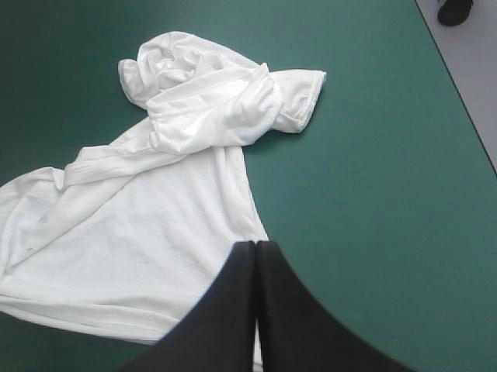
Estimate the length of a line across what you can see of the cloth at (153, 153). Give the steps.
True span ≈ 41.6 cm
Endpoints: (89, 333), (196, 37)
Span in pixels = √((196 − 89)² + (333 − 37)²) = 315 px
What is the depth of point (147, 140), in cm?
48.5
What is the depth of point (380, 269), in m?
0.408
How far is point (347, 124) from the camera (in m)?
0.497
